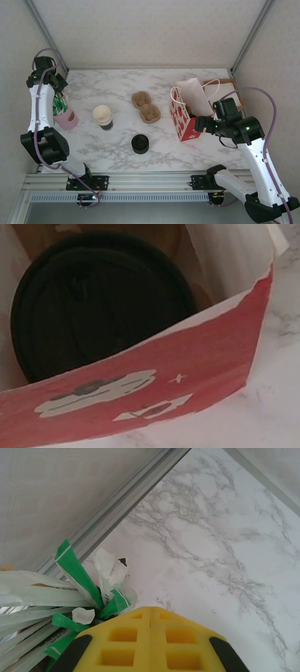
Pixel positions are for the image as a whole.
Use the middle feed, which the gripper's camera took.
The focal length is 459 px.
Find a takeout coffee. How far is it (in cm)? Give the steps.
Location: (100, 303)
Edge pixels: (10, 330), (171, 261)
Size in pixels = sqrt((171 - 10)**2 + (330 - 261)**2) = 175 px
Physical size ~ 8.1 cm
Depth = focal length * physical size / size in pixels = 459 * 8.1 / 175 = 21.2 cm
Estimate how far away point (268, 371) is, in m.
0.33
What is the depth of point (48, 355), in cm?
21.1
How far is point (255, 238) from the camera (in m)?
0.08
